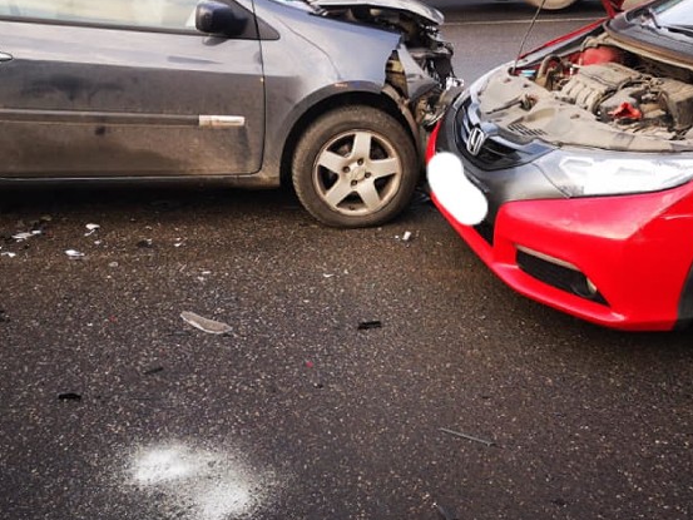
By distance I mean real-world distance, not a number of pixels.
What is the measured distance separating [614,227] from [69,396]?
6.30 ft

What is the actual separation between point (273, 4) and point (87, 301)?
163 cm

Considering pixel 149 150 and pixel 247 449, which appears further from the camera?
pixel 149 150

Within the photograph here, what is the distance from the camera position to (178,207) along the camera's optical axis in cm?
430

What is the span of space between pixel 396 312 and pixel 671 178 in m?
1.20

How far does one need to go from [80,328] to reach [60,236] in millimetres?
985

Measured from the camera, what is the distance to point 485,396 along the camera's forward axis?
266 cm

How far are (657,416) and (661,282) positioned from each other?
1.45 feet

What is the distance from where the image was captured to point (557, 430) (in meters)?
2.50

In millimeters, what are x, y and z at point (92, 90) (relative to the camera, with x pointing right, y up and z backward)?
(-1164, 778, -3623)

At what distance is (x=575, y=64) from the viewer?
3762 millimetres

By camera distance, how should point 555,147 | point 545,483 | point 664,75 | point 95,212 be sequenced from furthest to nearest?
point 95,212
point 664,75
point 555,147
point 545,483

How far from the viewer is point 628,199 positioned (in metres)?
2.56

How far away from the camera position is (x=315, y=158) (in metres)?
3.81

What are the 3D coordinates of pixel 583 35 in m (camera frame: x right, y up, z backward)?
(1.22, 1.16, -3.91)

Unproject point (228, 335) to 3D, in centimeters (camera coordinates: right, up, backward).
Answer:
(-45, -29, -308)

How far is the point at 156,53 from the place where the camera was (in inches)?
142

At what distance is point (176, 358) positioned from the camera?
2937mm

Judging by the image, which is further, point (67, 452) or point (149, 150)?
point (149, 150)

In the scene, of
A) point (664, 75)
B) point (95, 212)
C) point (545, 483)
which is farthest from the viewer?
point (95, 212)

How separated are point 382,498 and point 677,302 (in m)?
1.21

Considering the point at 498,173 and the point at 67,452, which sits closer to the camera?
the point at 67,452

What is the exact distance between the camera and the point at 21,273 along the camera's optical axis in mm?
3598
